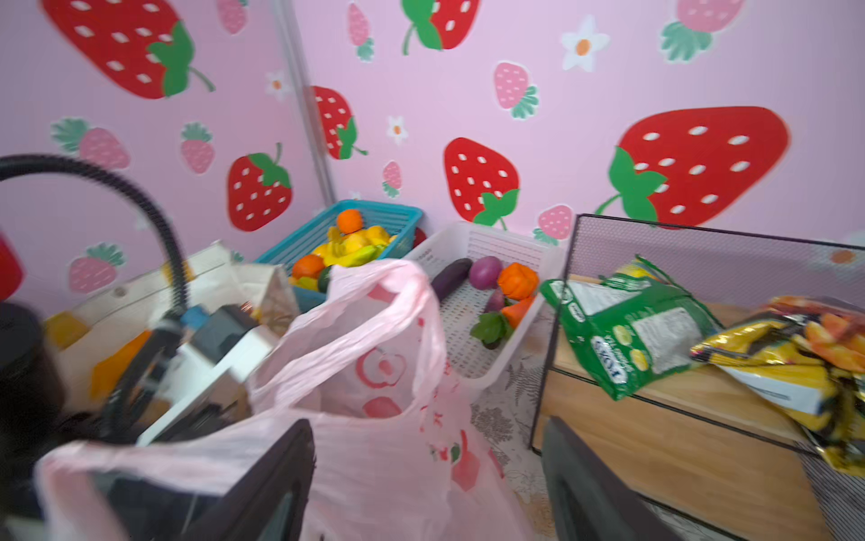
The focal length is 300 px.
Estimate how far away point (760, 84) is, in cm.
35.8
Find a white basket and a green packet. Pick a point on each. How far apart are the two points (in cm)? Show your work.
White basket: pixel (470, 241), depth: about 69.2 cm
Green packet: pixel (632, 323), depth: about 28.7 cm
Offset in the image plane: about 14.0 cm
Depth offset = 69.2 - 28.7 = 40.5 cm
Distance = sqrt(offset in the image plane^2 + depth offset^2) = sqrt(14.0^2 + 40.5^2) = 42.9 cm
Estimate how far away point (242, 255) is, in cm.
77.1
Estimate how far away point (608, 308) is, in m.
0.30
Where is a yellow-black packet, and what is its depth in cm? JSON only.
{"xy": [764, 350], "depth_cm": 22.7}
